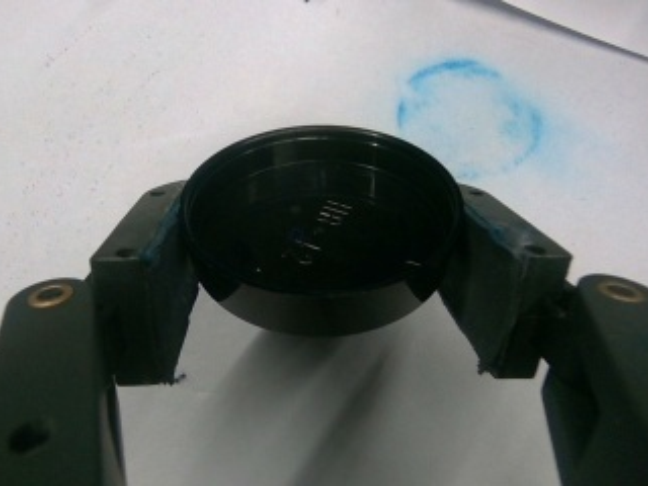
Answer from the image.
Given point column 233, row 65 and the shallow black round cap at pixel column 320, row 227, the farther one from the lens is point column 233, row 65.
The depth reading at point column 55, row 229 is 14.2 centimetres.
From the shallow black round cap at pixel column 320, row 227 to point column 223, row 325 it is 4.9 centimetres.
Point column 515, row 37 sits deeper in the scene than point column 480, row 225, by 8.5 centimetres.
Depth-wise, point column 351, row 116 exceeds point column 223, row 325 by 2.8 centimetres.
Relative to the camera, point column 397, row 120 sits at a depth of 15.2 centimetres.
